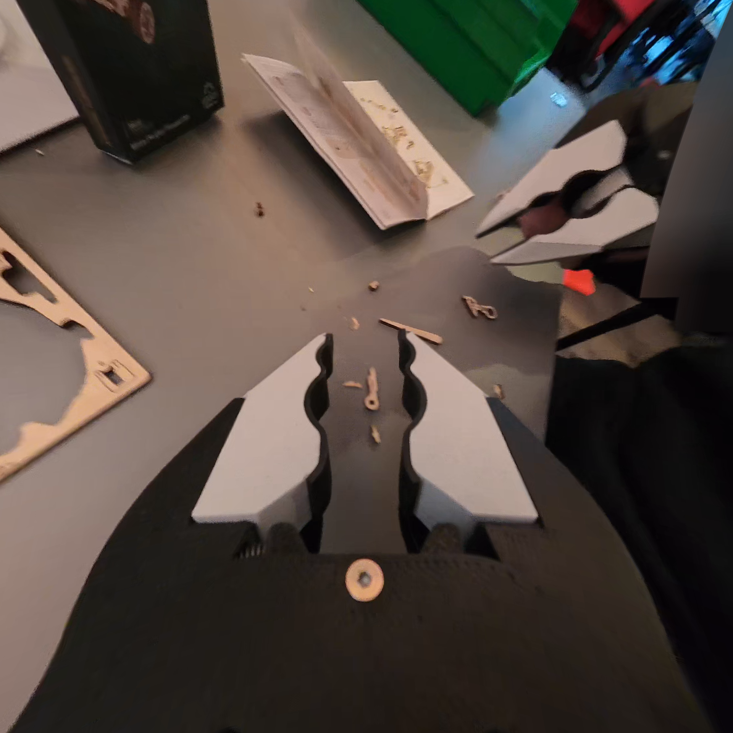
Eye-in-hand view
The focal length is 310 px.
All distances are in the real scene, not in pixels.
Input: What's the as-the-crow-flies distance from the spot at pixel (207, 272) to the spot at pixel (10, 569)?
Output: 15.8 centimetres
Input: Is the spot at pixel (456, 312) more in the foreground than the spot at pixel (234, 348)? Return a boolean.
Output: False
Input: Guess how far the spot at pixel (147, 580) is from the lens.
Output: 5.3 centimetres
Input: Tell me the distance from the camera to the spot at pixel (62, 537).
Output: 12.6 centimetres
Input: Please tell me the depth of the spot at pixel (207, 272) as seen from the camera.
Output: 18.8 centimetres
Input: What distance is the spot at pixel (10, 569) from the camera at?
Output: 11.8 centimetres
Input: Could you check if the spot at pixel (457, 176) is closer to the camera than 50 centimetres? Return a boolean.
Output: True
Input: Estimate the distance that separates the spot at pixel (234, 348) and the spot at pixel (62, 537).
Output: 10.8 centimetres
